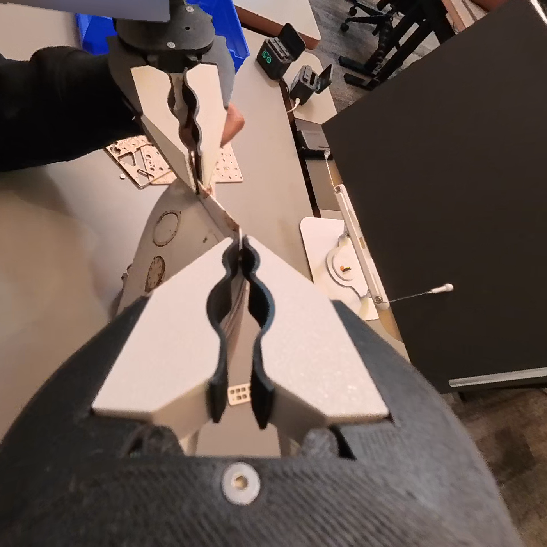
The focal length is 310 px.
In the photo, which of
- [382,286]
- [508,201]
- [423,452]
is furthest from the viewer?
[382,286]

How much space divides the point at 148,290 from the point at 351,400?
0.19m

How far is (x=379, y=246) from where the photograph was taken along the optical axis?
504mm

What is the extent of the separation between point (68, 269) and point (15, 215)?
0.329 feet

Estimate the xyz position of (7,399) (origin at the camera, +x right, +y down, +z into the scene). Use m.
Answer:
(-0.301, 0.142, 0.328)

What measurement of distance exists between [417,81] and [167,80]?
16.69 inches

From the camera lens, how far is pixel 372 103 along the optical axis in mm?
521

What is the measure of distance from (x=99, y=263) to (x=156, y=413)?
1.414 ft

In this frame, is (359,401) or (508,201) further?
(508,201)

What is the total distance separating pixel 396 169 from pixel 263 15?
642 mm

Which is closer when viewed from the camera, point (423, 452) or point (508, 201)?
point (423, 452)

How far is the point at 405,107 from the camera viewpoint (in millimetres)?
495

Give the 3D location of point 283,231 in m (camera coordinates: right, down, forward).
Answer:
(0.016, -0.085, 0.628)

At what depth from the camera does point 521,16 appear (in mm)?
427

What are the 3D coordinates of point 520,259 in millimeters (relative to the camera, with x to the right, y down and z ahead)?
(294, -18, 412)

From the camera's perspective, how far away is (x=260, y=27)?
83.2 centimetres

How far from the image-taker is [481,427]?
182.0 centimetres

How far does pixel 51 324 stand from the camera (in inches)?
14.69

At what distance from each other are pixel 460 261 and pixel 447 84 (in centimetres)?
25.4

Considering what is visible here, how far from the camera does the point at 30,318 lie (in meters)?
0.36

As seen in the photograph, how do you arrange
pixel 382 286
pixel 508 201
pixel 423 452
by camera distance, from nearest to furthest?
pixel 423 452 → pixel 508 201 → pixel 382 286

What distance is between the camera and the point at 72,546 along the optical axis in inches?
1.63

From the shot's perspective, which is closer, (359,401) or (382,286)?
(359,401)
